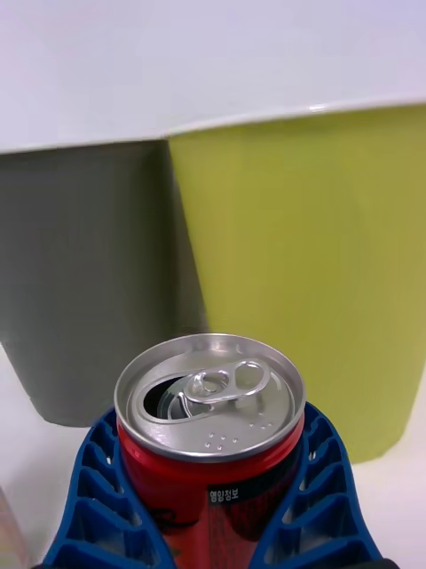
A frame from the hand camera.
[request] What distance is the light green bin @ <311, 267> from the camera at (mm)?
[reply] 181
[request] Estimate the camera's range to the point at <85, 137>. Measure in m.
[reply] 0.375
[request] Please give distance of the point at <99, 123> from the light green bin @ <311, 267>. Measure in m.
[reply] 0.297
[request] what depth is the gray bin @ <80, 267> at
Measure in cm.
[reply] 23.9
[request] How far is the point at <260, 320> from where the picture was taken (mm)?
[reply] 209
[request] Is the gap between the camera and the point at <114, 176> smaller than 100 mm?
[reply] Nope.
